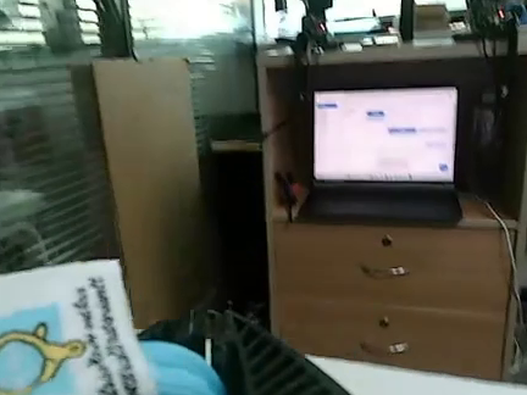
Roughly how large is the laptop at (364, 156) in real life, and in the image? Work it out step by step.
Actual size ≈ 34.2 cm
Edges: (314, 156), (454, 156)
Apparent size = 454 - 314 = 140 px
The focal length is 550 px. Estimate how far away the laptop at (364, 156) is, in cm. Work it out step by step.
Depth = focal length · actual size / apparent size = 550 · 34.2 / 140 = 134.4 cm
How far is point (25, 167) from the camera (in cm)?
103.4
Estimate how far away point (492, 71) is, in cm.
118.1
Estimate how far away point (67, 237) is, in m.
1.154
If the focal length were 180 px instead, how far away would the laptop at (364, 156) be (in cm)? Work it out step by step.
Depth = focal length · actual size / apparent size = 180 · 34.2 / 140 = 44.0 cm
